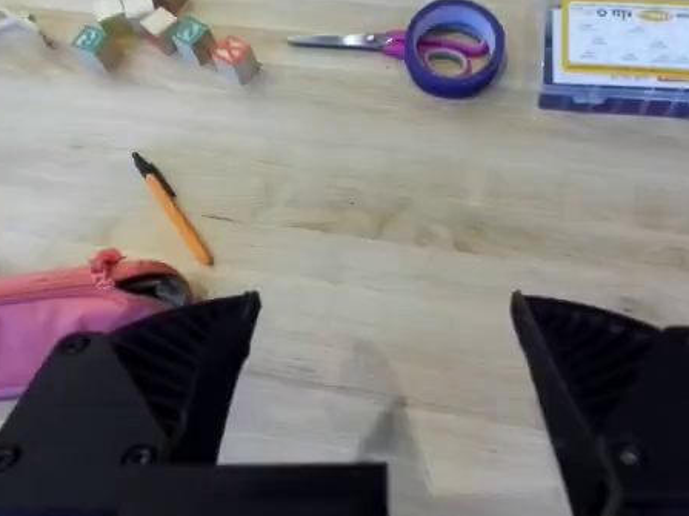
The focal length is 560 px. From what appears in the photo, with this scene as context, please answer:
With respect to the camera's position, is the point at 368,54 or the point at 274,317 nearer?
the point at 274,317

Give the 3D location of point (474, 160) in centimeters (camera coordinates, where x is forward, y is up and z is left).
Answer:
(51.0, 9.0, -12.0)

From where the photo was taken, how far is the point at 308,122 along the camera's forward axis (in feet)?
1.812

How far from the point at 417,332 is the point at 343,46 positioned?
0.312 m

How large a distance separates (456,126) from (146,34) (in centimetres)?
34.5

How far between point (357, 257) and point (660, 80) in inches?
12.06

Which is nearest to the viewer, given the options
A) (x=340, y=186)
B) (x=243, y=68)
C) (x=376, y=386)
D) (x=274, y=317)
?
(x=376, y=386)

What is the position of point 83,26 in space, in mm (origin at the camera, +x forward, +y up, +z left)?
(646, 259, 289)

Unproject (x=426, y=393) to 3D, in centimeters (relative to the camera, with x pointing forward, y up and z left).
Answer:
(43.5, -10.6, -6.4)

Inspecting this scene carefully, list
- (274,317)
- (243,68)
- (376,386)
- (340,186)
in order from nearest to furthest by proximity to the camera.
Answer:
(376,386), (274,317), (340,186), (243,68)

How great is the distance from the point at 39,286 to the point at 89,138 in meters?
0.219

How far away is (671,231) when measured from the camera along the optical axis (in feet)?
1.503

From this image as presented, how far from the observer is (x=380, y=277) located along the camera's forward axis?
478 millimetres

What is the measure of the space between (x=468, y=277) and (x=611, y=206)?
0.462 feet

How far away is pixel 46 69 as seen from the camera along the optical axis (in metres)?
0.626

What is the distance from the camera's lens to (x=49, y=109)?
0.602m

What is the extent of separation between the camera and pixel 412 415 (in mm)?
430

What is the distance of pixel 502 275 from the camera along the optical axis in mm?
464

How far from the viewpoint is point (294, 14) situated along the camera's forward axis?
2.003ft

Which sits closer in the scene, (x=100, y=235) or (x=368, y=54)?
(x=100, y=235)

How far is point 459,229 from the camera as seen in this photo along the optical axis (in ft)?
1.594

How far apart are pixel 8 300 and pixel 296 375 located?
21.4 centimetres

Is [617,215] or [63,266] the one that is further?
[63,266]
